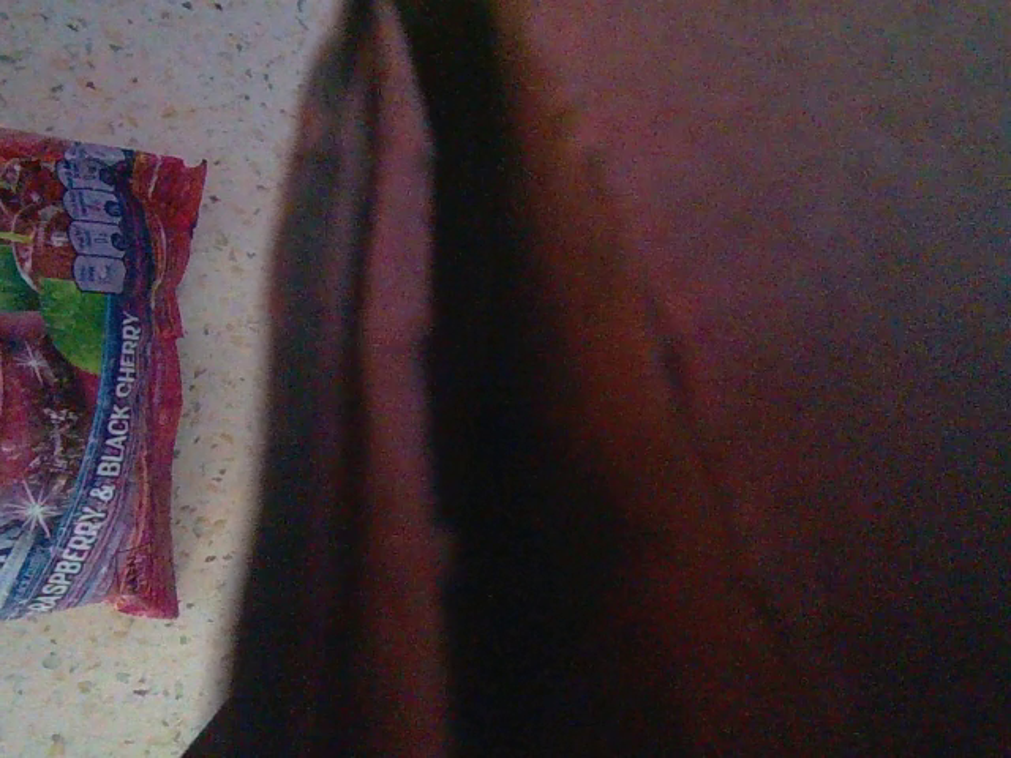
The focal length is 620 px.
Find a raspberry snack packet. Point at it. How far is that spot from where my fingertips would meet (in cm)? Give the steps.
Where the fingertips would meet: pixel (513, 603), depth: about 9.3 cm
Raspberry snack packet: pixel (97, 220), depth: about 14.1 cm
Forward = object depth - fingertip depth = 14.1 - 9.3 = 4.8 cm
Right of the fingertips: about -9.6 cm
Down from the fingertips: about -7.1 cm
Straight-line distance = sqrt(forward^2 + right^2 + down^2) = sqrt(4.8^2 + (-9.6)^2 + (-7.1)^2) = 12.9 cm
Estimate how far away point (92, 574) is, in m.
0.148
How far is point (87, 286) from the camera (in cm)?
13.8
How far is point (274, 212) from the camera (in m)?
0.194
